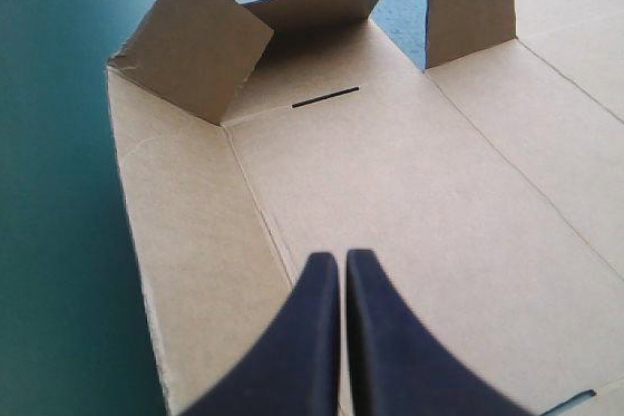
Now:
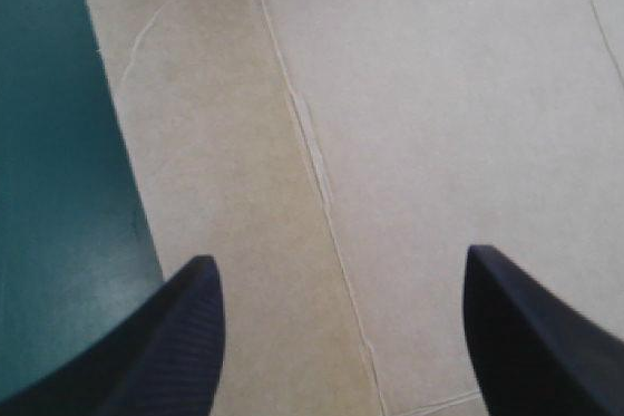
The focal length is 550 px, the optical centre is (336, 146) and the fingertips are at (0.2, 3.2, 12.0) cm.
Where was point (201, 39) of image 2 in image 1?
[189, 159]
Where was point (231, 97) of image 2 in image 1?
[210, 195]
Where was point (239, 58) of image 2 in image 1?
[218, 178]
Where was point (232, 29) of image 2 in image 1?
[214, 164]
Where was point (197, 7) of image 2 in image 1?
[188, 145]
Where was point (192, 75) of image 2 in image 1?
[180, 171]
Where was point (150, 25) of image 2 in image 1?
[152, 139]
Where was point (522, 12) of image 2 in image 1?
[437, 146]
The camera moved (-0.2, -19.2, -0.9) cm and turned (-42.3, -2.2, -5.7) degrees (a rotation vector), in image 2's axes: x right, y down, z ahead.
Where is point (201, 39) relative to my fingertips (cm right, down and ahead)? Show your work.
Match in image 1: (189, 159)
Lens distortion: small
With the camera's turn undone = (189, 159) rotated by (42.3, 2.2, 5.7) degrees = (192, -350)
Shift in y = -350 - 39 = -389 px
Pixels from centre = -350 - 146 = -496 px
Depth = (focal length × move down - pixels from centre × move ahead) / shift = (550 × (-19.2) - (-496) × (-0.9)) / (-389) = (-10560 - 446.4) / (-389) = -11006.4 / (-389) = 28.3 cm
Right of the camera = (x - centre x) × depth / focal length = (201 - 336) × 28.3 / 550 = -6.9 cm
Down from the camera = (y - centre y) × depth / focal length = (39 - 146) × 28.3 / 550 = -5.5 cm
From the fingertips = (right, down, depth) - fingertips = (-6.9, -5.5, 28.3) - (0.2, 3.2, 12.0) = (-7.1, -8.7, 16.3) cm
Between the fingers? no
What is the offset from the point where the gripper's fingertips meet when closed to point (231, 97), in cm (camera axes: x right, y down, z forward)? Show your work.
Match in image 1: (210, 195)
Lens distortion: small
With the camera's turn undone = (210, 195) rotated by (42.3, 2.2, 5.7) degrees = (223, -286)
Shift in y = -286 - 97 = -383 px
Pixels from centre = -286 - 146 = -432 px
Depth = (focal length × move down - pixels from centre × move ahead) / shift = (550 × (-19.2) - (-432) × (-0.9)) / (-383) = (-10560 - 388.8) / (-383) = -10948.8 / (-383) = 28.6 cm
Right of the camera = (x - centre x) × depth / focal length = (231 - 336) × 28.6 / 550 = -5.5 cm
Down from the camera = (y - centre y) × depth / focal length = (97 - 146) × 28.6 / 550 = -2.5 cm
From the fingertips = (right, down, depth) - fingertips = (-5.5, -2.5, 28.6) - (0.2, 3.2, 12.0) = (-5.7, -5.7, 16.6) cm
Between the fingers? no
